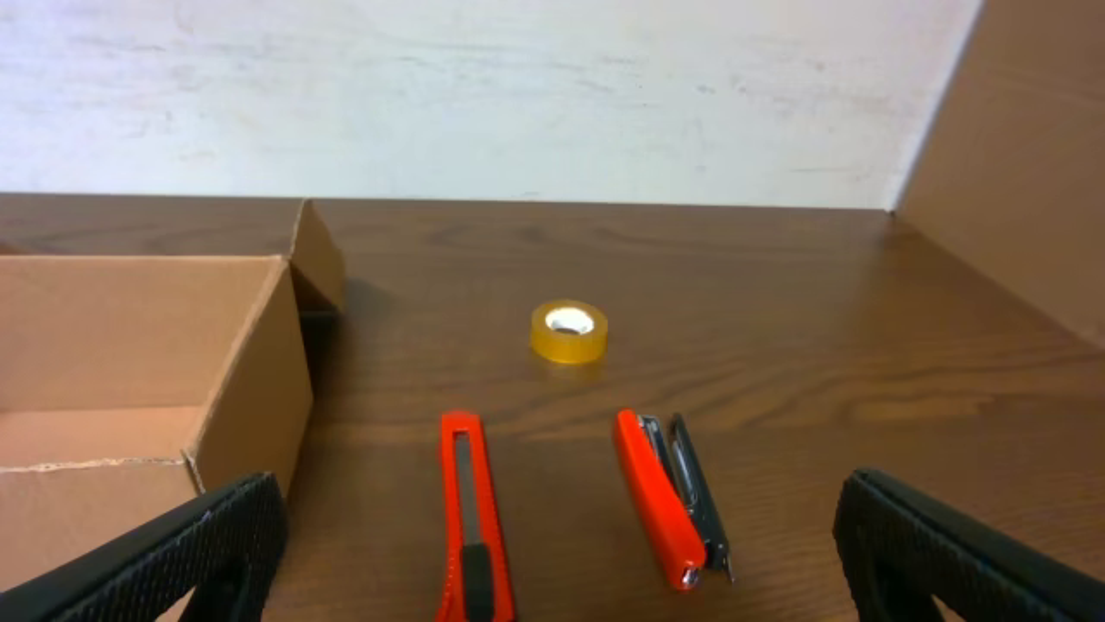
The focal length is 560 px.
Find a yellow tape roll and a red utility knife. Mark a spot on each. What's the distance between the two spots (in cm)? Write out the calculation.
Yellow tape roll: pixel (565, 322), depth ≈ 41.7 cm
Red utility knife: pixel (669, 489), depth ≈ 28.1 cm
Offset across the image ≈ 9.4 cm
Depth offset = 41.7 − 28.1 = 13.6 cm
Straight-line distance = √(offset across the image² + depth offset²) = √(9.4² + 13.6²) = 16.5 cm
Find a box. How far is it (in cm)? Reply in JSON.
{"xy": [156, 382], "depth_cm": 31.5}
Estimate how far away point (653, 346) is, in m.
0.418
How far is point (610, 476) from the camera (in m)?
0.313
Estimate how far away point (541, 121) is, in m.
0.573
